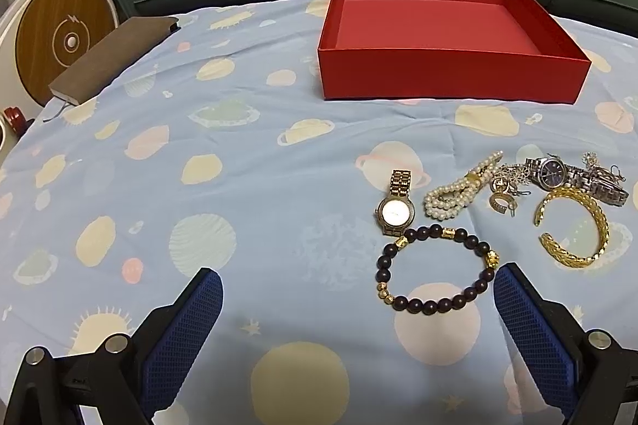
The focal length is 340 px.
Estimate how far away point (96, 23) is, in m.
0.798
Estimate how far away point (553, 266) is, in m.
0.179
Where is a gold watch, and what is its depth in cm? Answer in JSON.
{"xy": [393, 213], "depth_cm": 20.1}
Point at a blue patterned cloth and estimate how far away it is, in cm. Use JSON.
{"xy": [317, 403], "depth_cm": 14.0}
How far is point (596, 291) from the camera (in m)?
0.163
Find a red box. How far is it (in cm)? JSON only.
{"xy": [400, 32], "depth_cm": 36.0}
